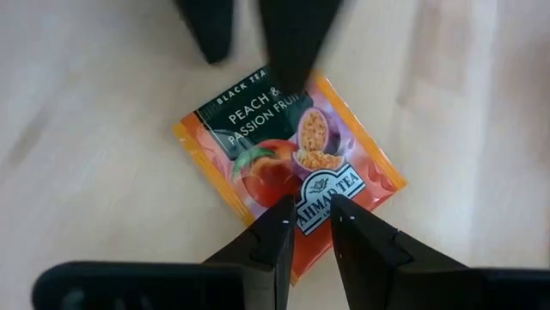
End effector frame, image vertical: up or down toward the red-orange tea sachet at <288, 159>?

That's a move up.

